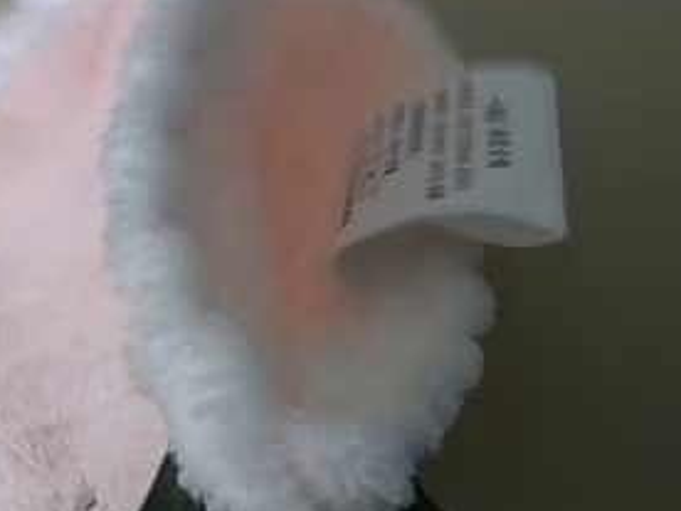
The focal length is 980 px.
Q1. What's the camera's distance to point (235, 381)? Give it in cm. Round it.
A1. 7 cm

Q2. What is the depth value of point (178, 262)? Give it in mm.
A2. 77 mm

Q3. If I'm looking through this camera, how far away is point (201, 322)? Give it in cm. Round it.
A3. 7 cm

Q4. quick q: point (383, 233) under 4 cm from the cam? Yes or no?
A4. No

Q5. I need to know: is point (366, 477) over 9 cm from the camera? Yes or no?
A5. No

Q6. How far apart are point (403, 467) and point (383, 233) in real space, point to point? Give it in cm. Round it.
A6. 3 cm

